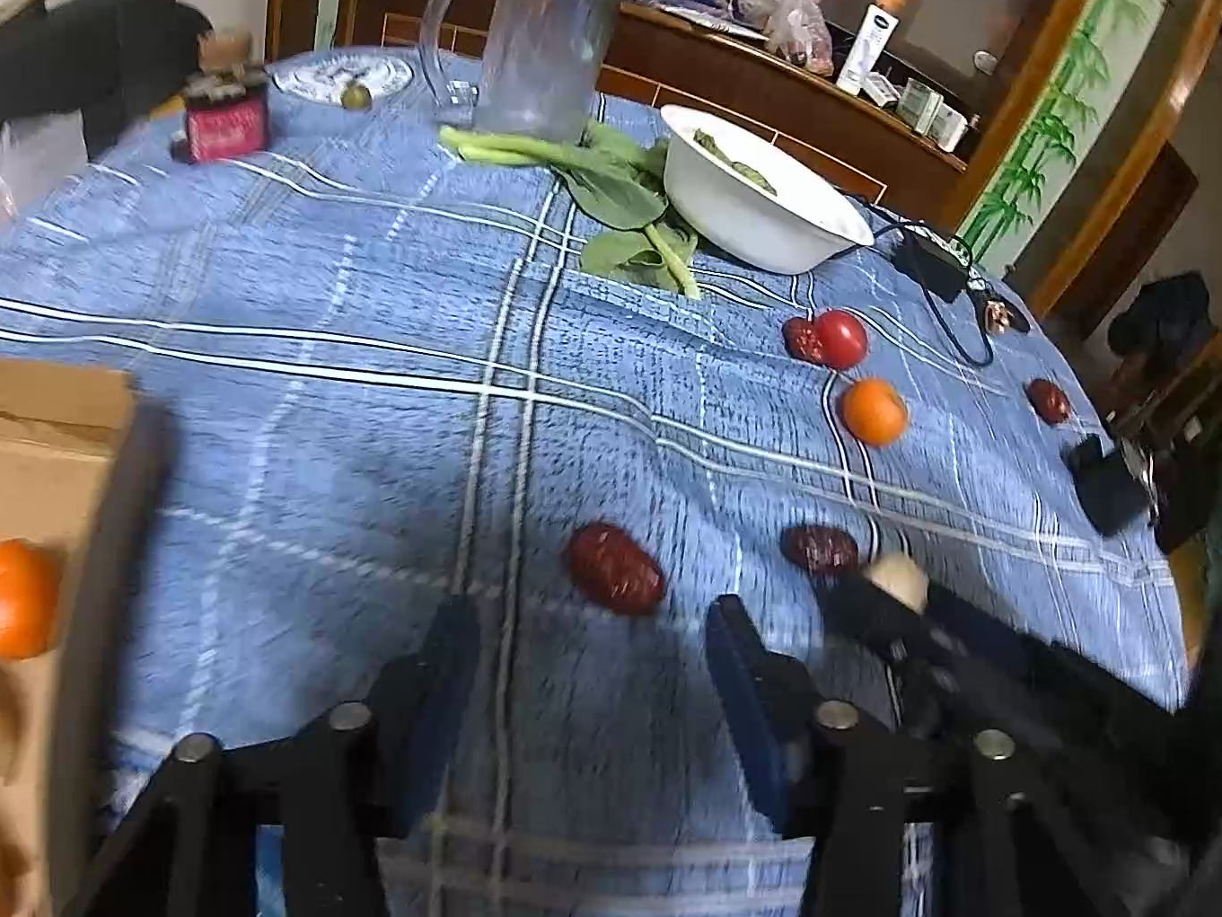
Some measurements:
Do you know how wide the red date at pixel 607,565 is? Report lengths in cm.
2.0 cm
Estimate the actual length of the red date at pixel 607,565.
Options: 1.6 cm | 0.8 cm | 0.4 cm | 3.1 cm
3.1 cm
Who's farther from the camera here, the white bowl or the red date at pixel 607,565?
Options: the white bowl | the red date
the white bowl
